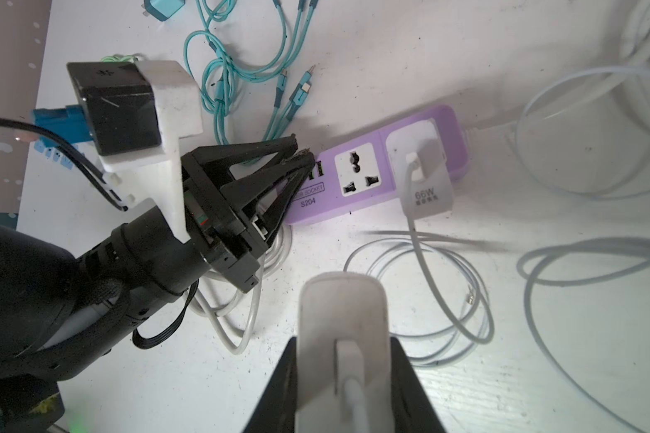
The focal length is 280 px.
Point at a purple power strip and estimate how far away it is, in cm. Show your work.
Pixel: (318, 202)
Opposite edges: (360, 136), (381, 202)
Apparent size = sqrt((381 - 360)^2 + (202 - 136)^2) = 69 px
Physical size ≈ 5.2 cm
Distance = focal length * physical size / apparent size = 280 * 5.2 / 69 = 21.1 cm
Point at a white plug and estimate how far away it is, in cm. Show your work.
Pixel: (416, 152)
Opposite edges: (409, 124), (431, 215)
Apparent size = sqrt((431 - 409)^2 + (215 - 124)^2) = 94 px
Physical size ≈ 5.0 cm
Distance = focal length * physical size / apparent size = 280 * 5.0 / 94 = 14.9 cm
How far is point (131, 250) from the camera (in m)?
0.176
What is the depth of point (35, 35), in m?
0.561
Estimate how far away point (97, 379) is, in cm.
35.9
